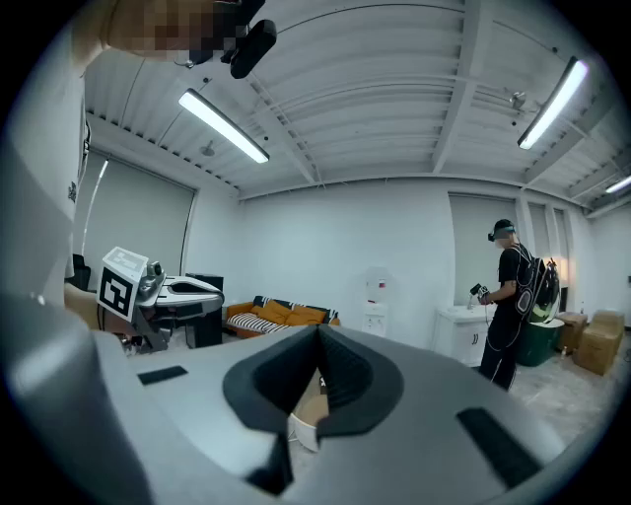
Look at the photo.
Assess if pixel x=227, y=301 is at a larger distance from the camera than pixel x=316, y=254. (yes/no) yes
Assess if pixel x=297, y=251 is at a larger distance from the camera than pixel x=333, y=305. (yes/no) yes
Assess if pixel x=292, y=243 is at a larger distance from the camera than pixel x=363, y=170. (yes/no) yes
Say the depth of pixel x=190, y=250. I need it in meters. The depth is 2.35m.
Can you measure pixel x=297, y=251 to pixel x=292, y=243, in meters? Just about 0.19m.
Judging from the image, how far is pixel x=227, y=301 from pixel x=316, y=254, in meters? About 2.39m apart.
